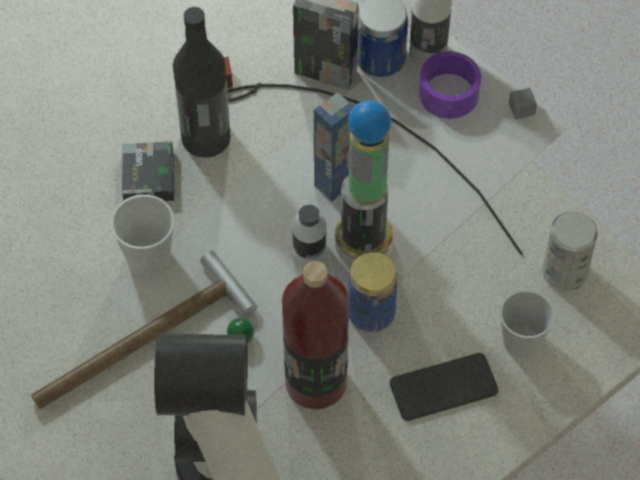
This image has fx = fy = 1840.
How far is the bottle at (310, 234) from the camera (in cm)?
265.2
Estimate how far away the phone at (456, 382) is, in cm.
263.1
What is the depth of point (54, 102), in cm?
284.4
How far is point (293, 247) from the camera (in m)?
2.69
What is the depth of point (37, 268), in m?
2.69
